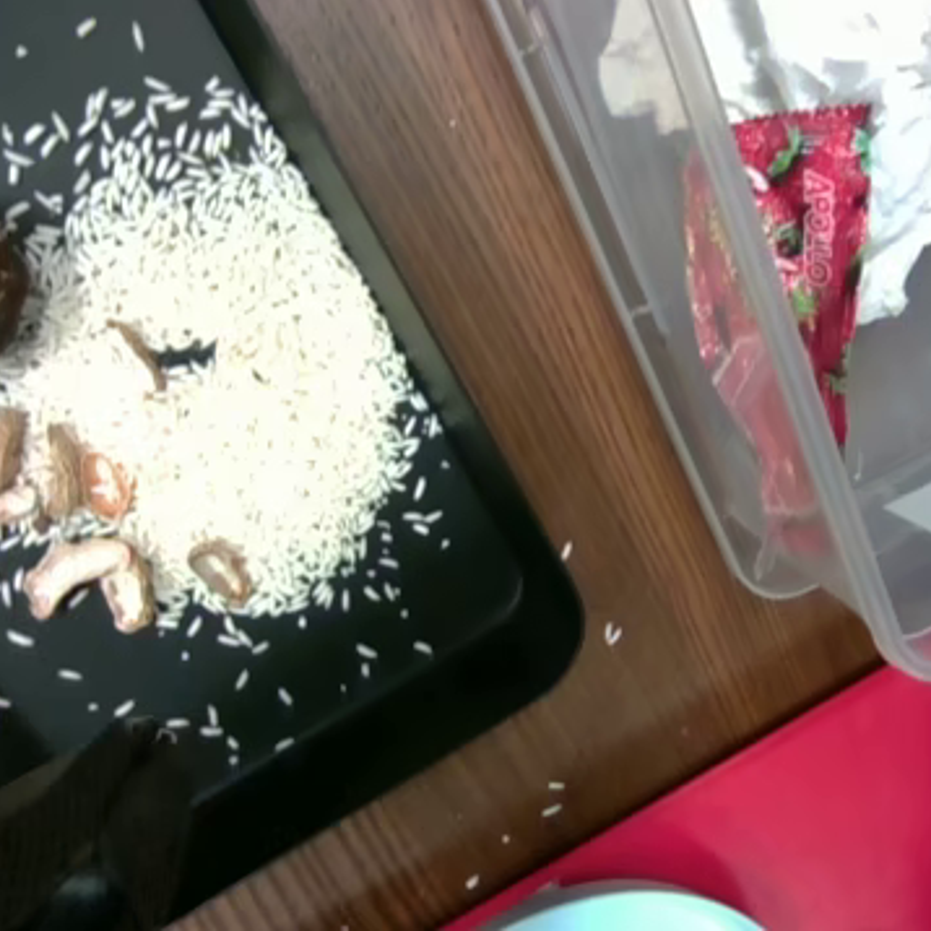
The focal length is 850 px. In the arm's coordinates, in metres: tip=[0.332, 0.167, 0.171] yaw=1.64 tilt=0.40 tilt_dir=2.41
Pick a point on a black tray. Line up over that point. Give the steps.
Black tray: pixel (490, 596)
Where the gripper would land: (422, 470)
Gap right in the picture ~ 0.021 m
Gap up in the picture ~ -0.044 m
Picture right, in the arm's axes = (cos(yaw), sin(yaw)) = (cos(1.64), sin(1.64)) = (-0.069, 0.998)
Picture up, in the arm's axes = (-sin(yaw), cos(yaw)) = (-0.998, -0.069)
Move = gap right * picture right + gap up * picture up = 0.021 * (-0.069, 0.998) + (-0.044) * (-0.998, -0.069) = (0.042, 0.024) m
Target = tip + move = (0.332, 0.167) + (0.042, 0.024) = (0.374, 0.191) m
Distance to move = sqrt(0.042**2 + 0.024**2) = 0.048 m
Lined up before moving (within 0.02 m)? 0.048 >= 0.02, so no
